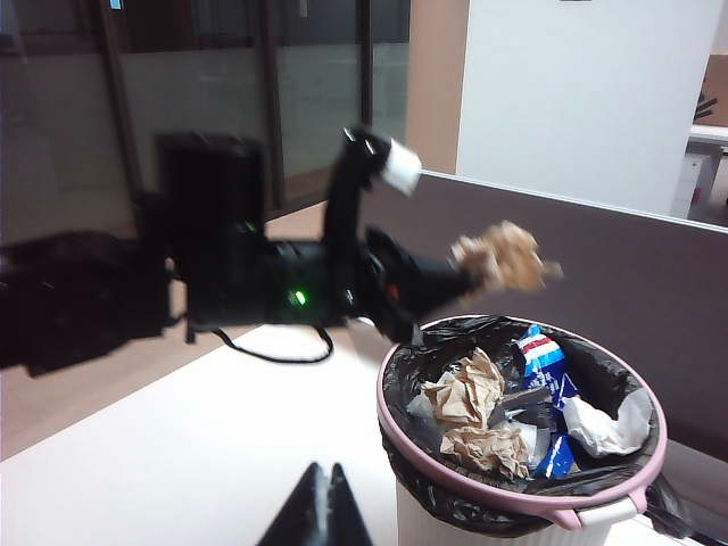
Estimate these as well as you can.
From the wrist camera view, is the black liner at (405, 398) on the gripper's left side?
No.
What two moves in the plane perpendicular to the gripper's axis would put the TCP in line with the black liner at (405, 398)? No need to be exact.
4 centimetres right / 29 centimetres down.
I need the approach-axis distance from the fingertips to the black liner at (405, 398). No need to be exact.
Approx. 30 centimetres.
